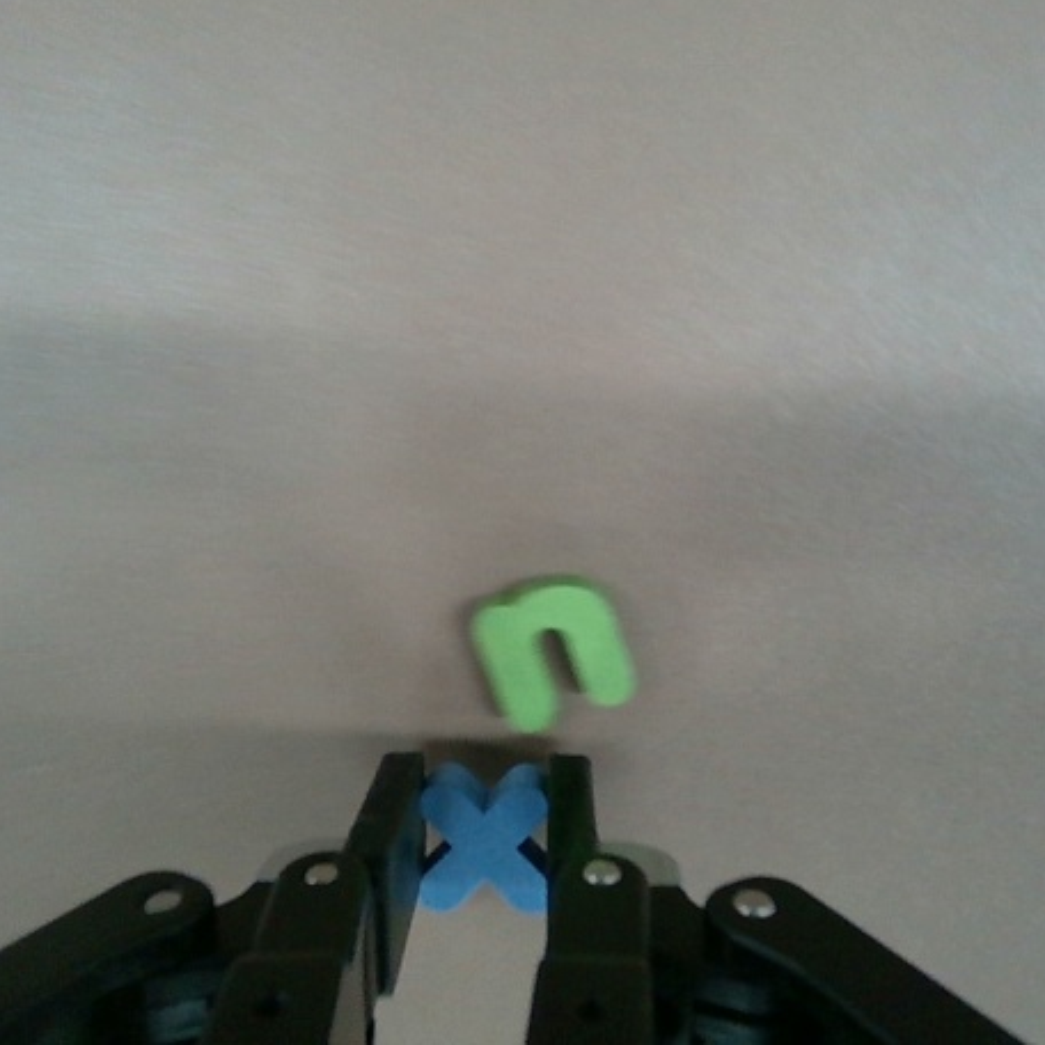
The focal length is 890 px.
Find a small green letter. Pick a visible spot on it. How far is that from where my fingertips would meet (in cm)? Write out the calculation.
Where the fingertips would meet: at (483, 840), depth ≈ 16.4 cm
Small green letter: at (564, 608), depth ≈ 15.2 cm
Ahead = object depth − fingertip depth = 15.2 − 16.4 = -1.2 cm
Right of the fingertips ≈ 1.5 cm
Down from the fingertips ≈ -4.5 cm
Total distance = √(ahead² + right² + down²) = √((-1.2)² + 1.5² + (-4.5)²) = 4.9 cm
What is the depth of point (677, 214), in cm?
14.9
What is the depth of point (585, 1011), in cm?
8.5
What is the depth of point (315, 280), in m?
0.150
